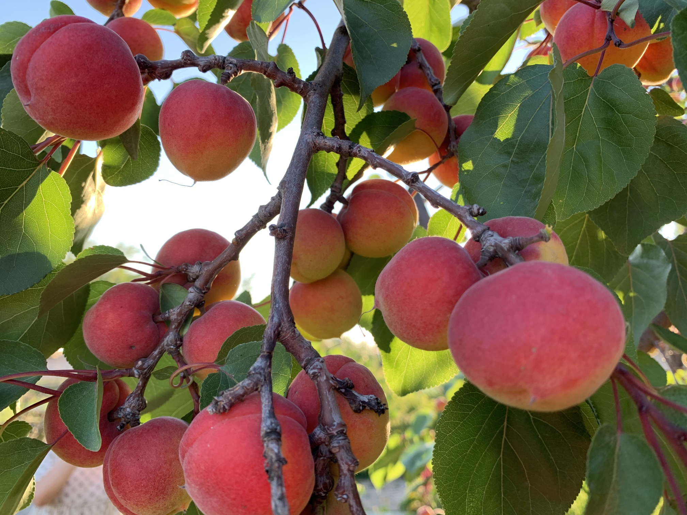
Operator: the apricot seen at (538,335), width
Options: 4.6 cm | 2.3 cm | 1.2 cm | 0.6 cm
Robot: 4.6 cm
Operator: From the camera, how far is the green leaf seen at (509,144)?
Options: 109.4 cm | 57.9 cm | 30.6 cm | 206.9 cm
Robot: 30.6 cm
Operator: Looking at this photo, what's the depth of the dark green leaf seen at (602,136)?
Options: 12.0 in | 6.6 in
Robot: 12.0 in
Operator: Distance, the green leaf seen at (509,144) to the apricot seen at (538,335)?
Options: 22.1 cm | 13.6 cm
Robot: 13.6 cm
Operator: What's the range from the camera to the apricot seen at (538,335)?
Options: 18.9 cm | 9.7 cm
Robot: 18.9 cm
